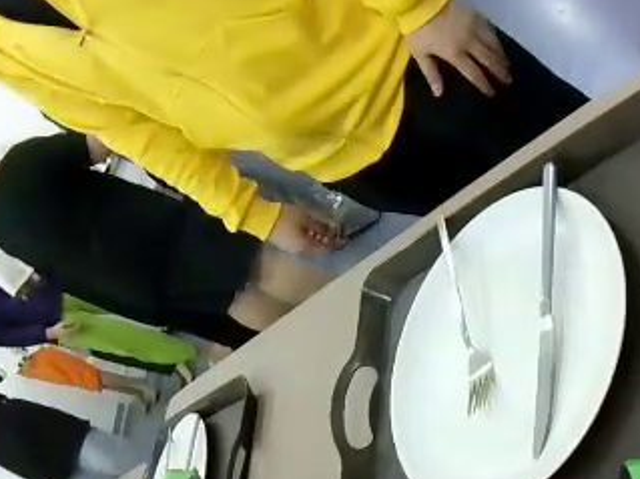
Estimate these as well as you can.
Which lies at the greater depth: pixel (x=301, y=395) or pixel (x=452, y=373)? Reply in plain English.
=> I'd go with pixel (x=301, y=395).
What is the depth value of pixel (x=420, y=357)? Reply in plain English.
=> 62.7 cm from the camera.
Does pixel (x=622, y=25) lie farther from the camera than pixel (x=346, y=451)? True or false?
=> True.
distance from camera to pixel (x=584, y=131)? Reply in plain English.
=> 52.7 cm.
